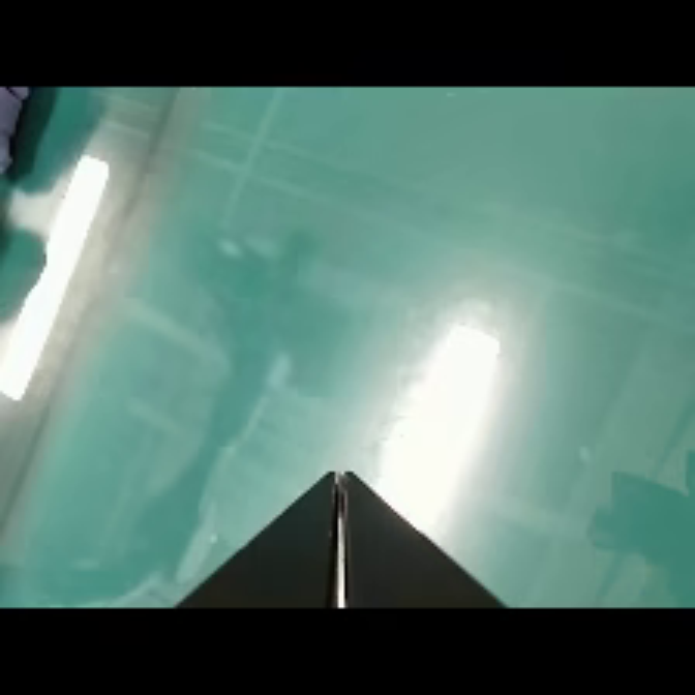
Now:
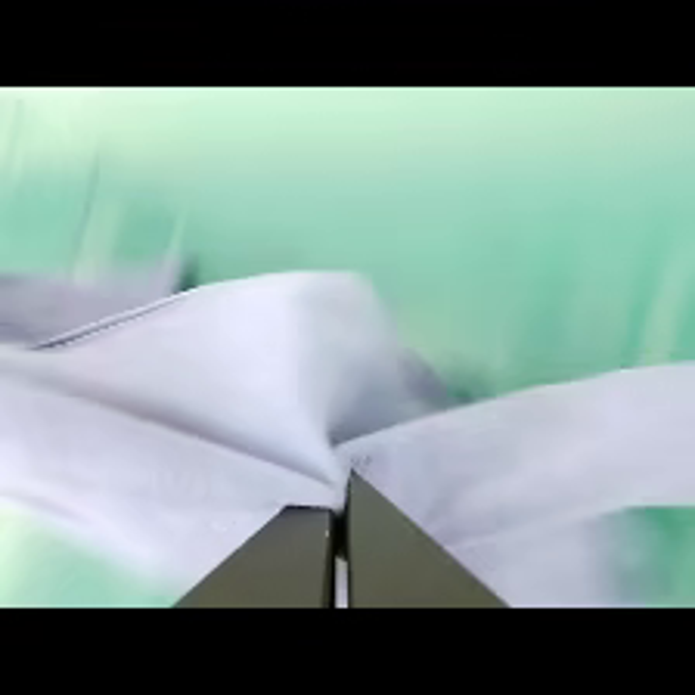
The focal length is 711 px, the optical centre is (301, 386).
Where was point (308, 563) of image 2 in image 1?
on the gripper
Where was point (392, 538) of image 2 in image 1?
on the gripper
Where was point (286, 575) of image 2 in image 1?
on the gripper
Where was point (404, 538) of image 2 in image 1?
on the gripper
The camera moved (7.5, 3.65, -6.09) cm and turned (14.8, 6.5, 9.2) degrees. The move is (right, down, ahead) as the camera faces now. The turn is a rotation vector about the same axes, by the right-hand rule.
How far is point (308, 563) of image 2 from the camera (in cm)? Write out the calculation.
Match in image 1: it moves with the camera, so can't triangulate
Depth ≈ 11.8 cm
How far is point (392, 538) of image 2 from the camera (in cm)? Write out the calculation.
Match in image 1: it moves with the camera, so can't triangulate
Depth ≈ 12.9 cm
